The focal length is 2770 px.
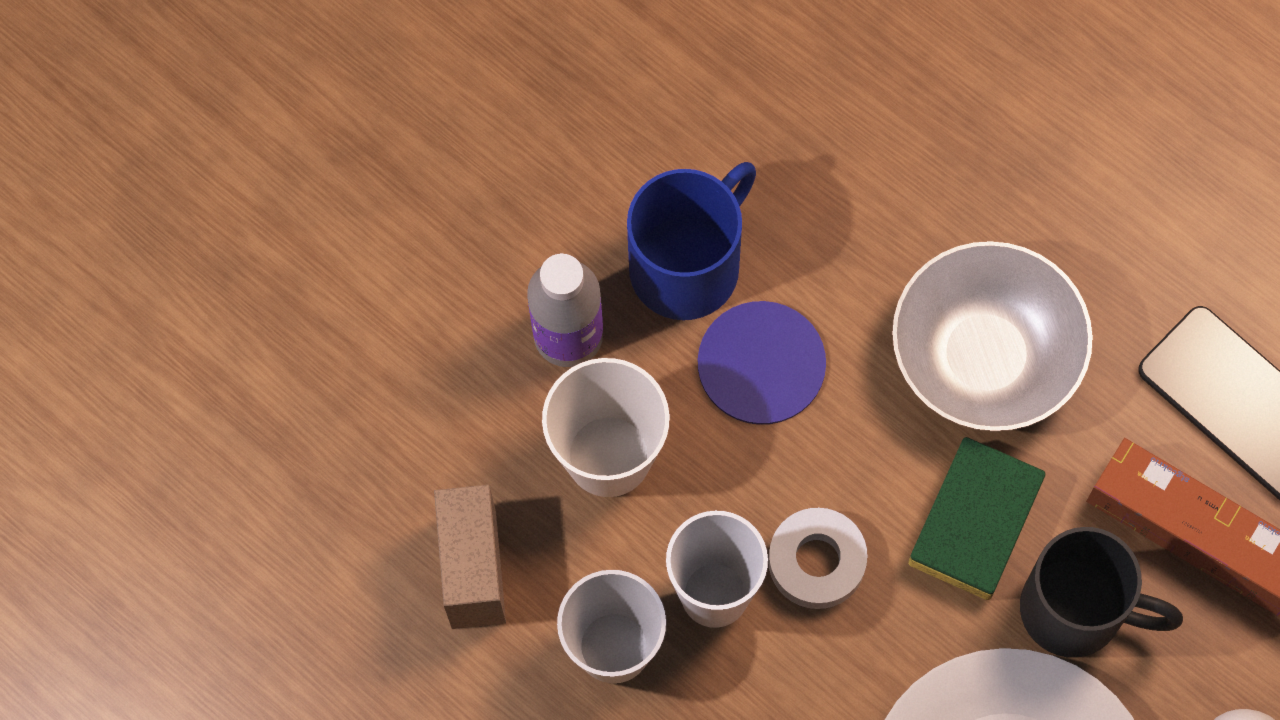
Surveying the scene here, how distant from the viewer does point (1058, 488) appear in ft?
6.601

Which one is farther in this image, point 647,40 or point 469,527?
point 647,40

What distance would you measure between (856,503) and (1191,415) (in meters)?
0.253

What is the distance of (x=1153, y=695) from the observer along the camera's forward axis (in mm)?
1964

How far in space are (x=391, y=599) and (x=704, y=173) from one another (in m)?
0.380

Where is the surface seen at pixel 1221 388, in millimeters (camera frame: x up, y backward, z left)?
(-21, -2025, -425)

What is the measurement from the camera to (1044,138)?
2.097 metres

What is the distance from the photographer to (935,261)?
2020mm

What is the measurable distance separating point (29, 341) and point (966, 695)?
0.735 metres

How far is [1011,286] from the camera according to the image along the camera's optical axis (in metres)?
2.045

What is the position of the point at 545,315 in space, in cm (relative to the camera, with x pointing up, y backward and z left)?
(3.1, -195.4, 6.7)

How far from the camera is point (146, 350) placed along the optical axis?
205.3 centimetres

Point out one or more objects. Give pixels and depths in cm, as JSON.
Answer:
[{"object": "cup", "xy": [716, 566], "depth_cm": 199.3}]

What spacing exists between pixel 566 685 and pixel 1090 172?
553 mm

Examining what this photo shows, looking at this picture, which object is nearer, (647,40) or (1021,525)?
(1021,525)

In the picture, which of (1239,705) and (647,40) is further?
(647,40)

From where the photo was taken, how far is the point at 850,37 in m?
2.125

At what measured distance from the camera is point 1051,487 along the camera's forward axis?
201.2 cm
